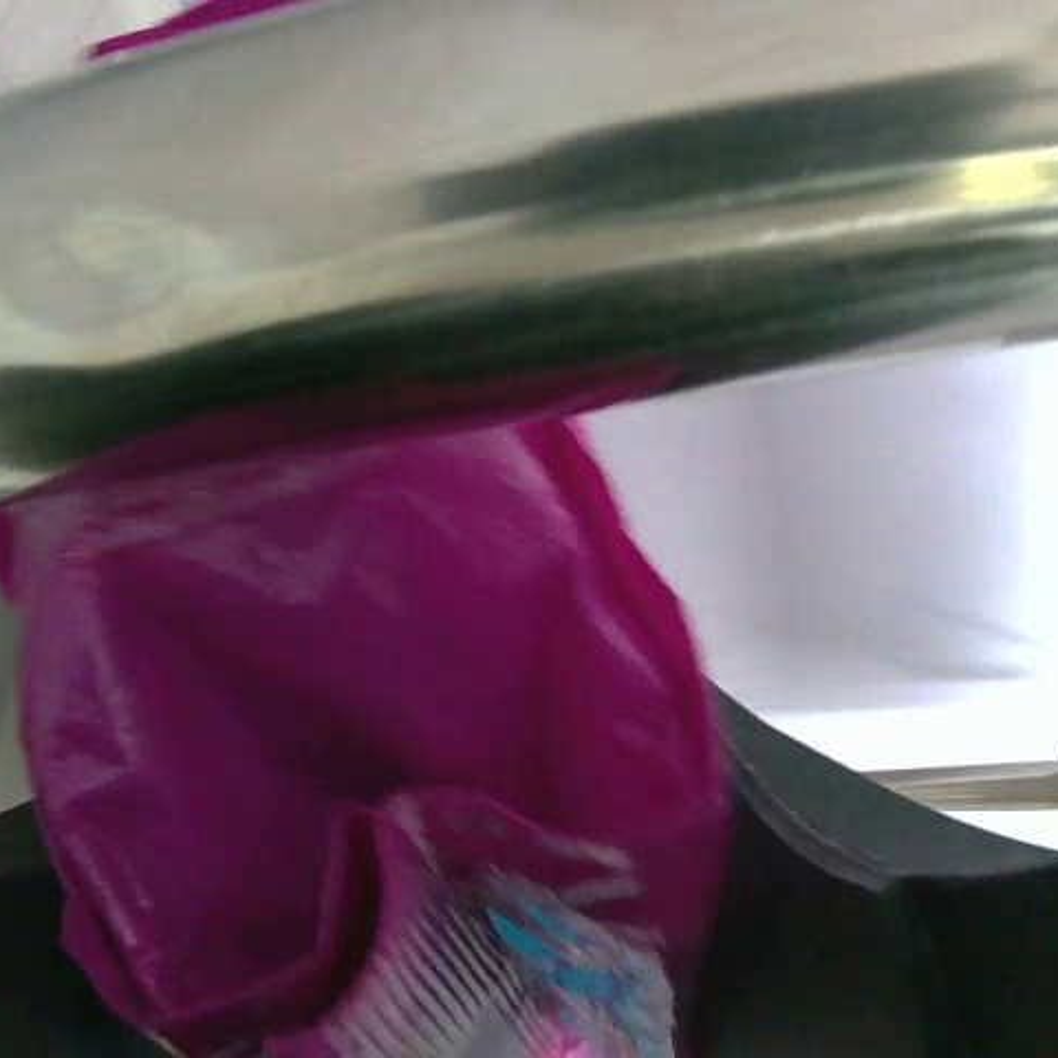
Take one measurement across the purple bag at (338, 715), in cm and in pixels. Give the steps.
True span ~ 4.9 cm
Opposite edges: (29, 763), (696, 660)
Span in pixels = sqrt((696 - 29)**2 + (763 - 660)**2) = 675 px
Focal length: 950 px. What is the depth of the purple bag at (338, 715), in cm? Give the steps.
Distance from the camera = focal length * true span / span in pixels = 950 * 4.9 / 675 = 6.9 cm
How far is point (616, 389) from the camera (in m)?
0.05
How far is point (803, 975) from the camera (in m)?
0.07
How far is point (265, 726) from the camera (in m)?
0.07
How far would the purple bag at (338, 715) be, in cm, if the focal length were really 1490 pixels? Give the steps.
Distance from the camera = focal length * true span / span in pixels = 1490 * 4.9 / 675 = 10.8 cm
